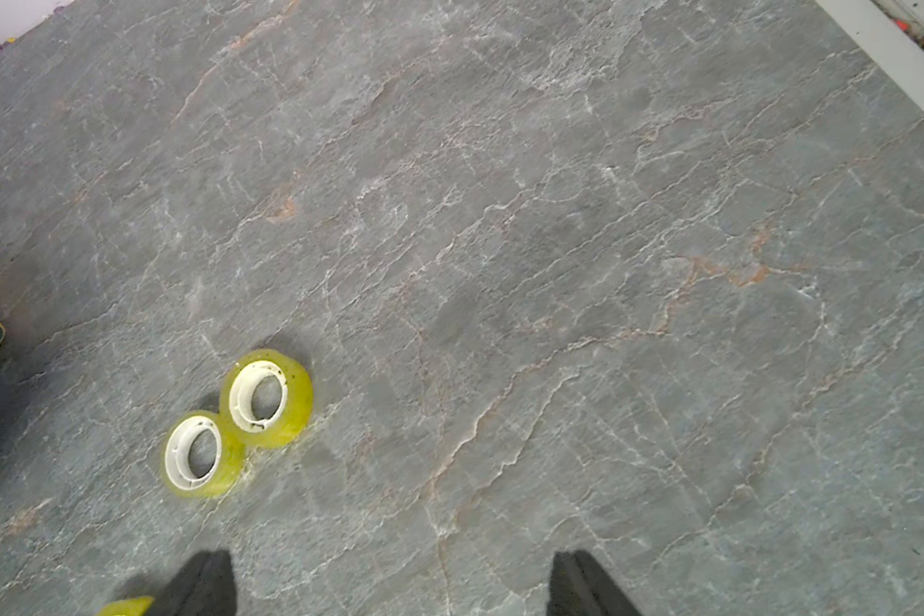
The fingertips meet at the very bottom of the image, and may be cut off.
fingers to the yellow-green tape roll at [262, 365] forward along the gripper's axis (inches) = 8
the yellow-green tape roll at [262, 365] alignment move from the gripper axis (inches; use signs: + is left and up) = +3, -4
